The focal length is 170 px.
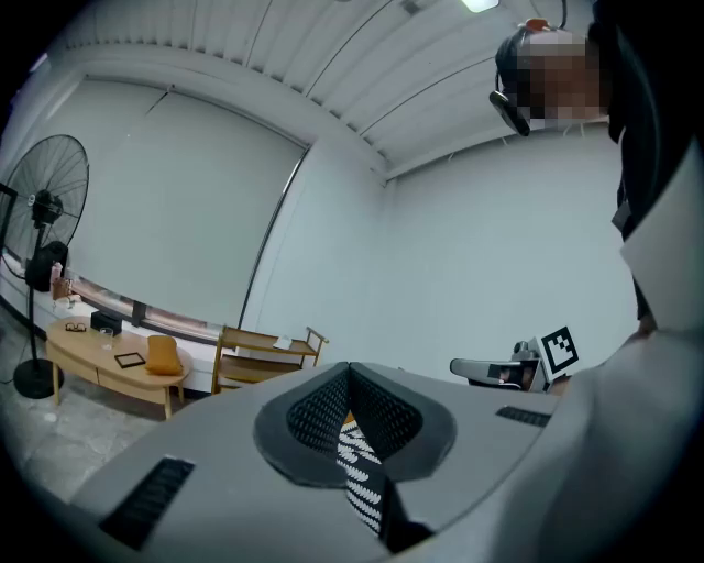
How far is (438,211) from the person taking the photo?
4.413ft

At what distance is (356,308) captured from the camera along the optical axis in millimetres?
1712

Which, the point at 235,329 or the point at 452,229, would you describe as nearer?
the point at 235,329

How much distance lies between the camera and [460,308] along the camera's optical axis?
1.015m

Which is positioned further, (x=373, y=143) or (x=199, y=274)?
(x=373, y=143)

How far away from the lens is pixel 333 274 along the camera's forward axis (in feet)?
5.067

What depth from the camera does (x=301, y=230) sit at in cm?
134.6

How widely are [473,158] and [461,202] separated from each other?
0.546 metres

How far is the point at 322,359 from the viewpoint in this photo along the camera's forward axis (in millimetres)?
1504

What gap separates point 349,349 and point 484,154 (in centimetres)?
235.2

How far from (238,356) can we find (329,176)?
1776mm

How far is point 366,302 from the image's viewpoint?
169.5 cm

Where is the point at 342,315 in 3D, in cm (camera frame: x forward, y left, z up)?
(161.7, 7.5, -33.0)

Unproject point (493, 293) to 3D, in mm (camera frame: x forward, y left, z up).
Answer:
(874, -918, -73)

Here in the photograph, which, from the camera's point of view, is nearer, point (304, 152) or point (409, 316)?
point (409, 316)

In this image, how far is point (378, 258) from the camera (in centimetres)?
173.6

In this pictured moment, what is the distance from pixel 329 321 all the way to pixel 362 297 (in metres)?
0.444

